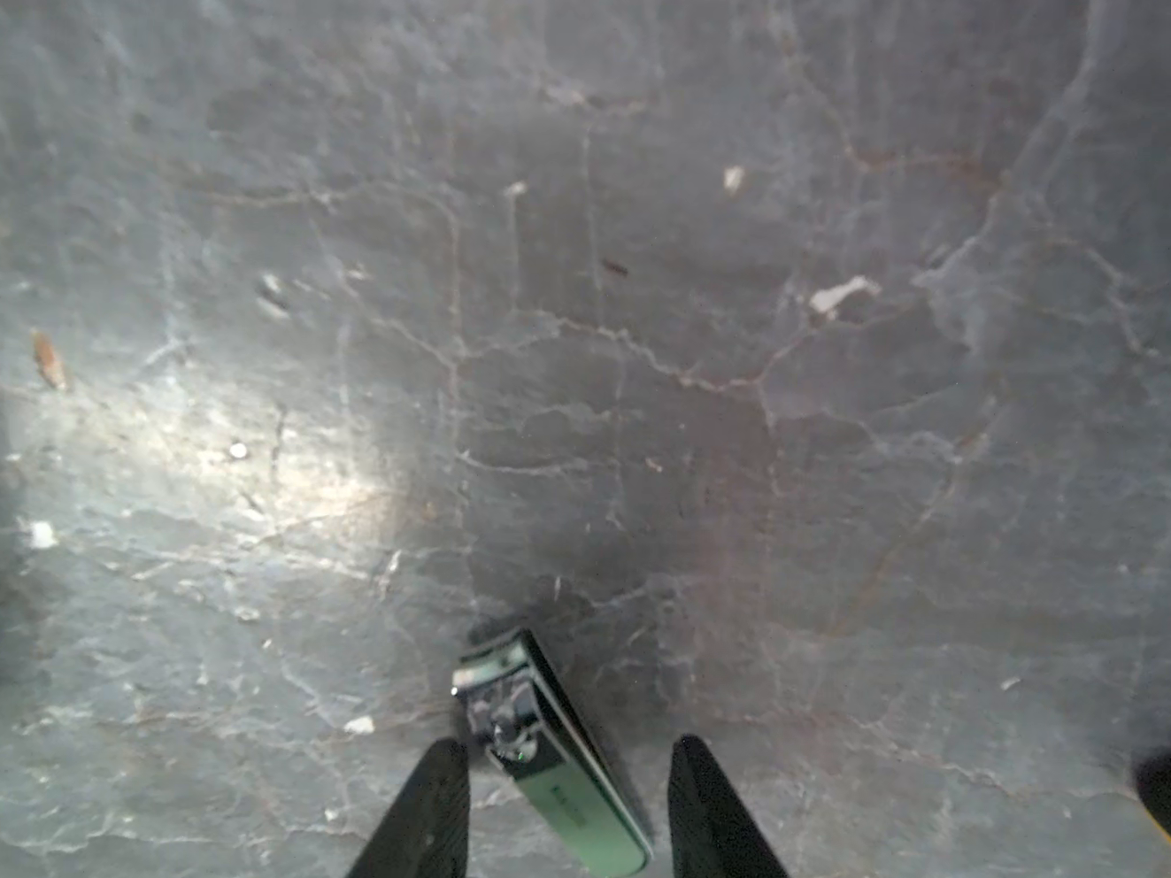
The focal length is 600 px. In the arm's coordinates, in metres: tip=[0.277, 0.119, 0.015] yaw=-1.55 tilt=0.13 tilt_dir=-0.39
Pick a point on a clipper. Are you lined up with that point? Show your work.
Clipper: pixel (555, 767)
Going straight down, the gripper lands at: (574, 786)
Gap right in the image ~ -0.003 m
Gap up in the image ~ 0.004 m
Image right, in the arm's axes = (cos(yaw), sin(yaw)) = (cos(-1.55), sin(-1.55)) = (0.021, -1.000)
Image up, in the arm's axes = (-sin(yaw), cos(yaw)) = (1.000, 0.021)
Move = gap right * image right + gap up * image up = -0.003 * (0.021, -1.000) + 0.004 * (1.000, 0.021) = (0.004, 0.003) m
Target = tip + move = (0.277, 0.119) + (0.004, 0.003) = (0.281, 0.122) m
Length of the move = sqrt(0.004**2 + 0.003**2) = 0.005 m
Lined up (within 0.02 m)? 0.005 < 0.02, so yes
